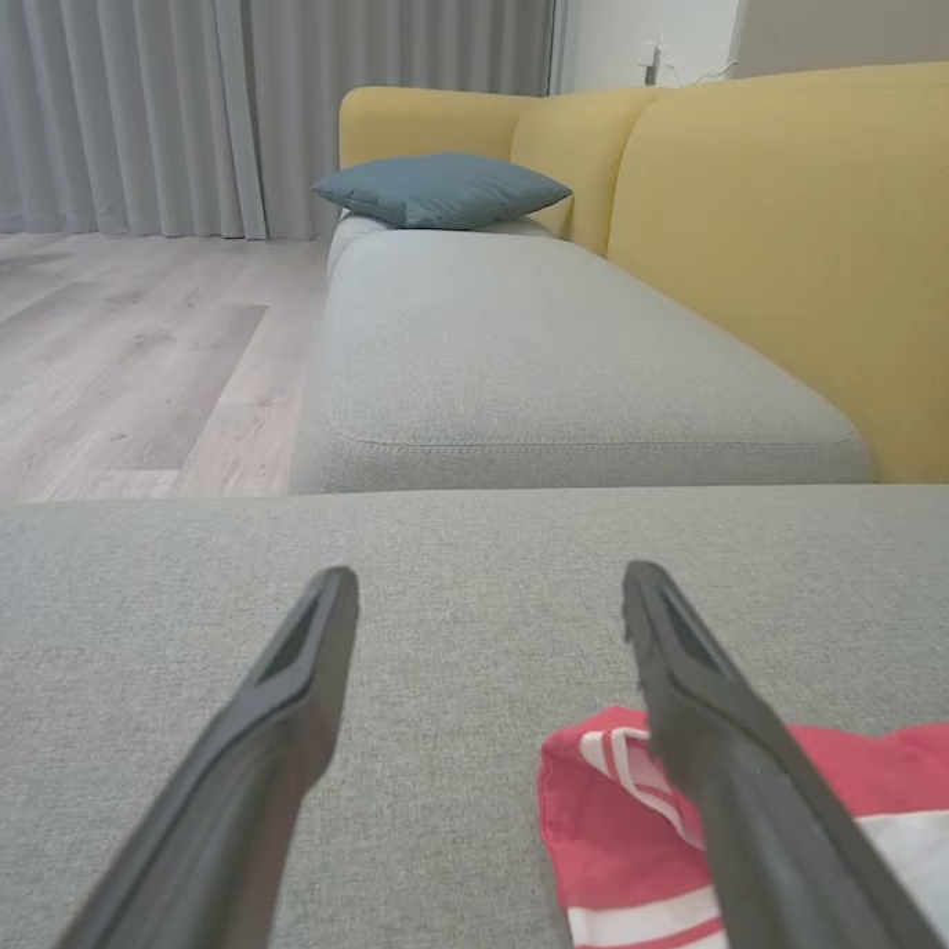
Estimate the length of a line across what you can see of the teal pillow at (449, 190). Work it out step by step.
Actual span ≈ 65.4 cm
Edges: (314, 190), (569, 190)
Apparent span = 569 - 314 = 255 px
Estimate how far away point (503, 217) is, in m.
1.648
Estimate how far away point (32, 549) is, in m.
0.350
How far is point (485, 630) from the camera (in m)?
0.294
